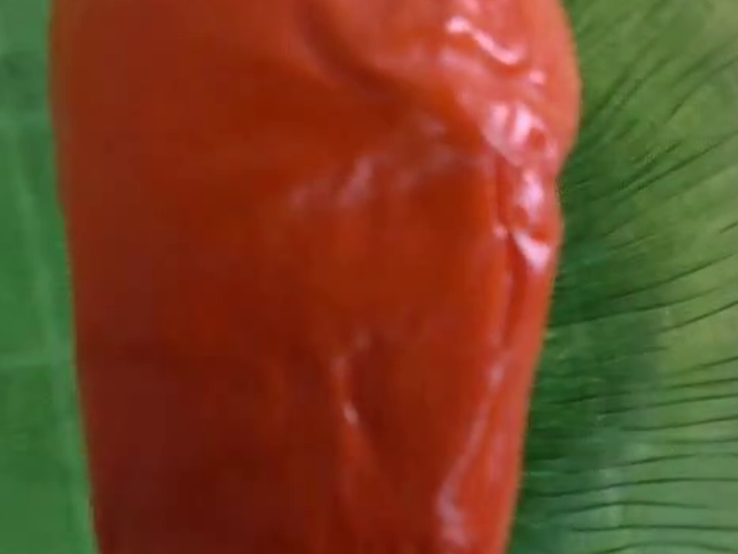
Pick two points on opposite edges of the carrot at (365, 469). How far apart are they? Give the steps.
Physical size ≈ 2.7 cm
Endpoints: (90, 469), (520, 469)
Size in the image = 520 - 90 = 430 px
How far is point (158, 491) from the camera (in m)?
0.085
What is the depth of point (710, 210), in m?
0.249
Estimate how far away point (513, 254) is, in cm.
8.2
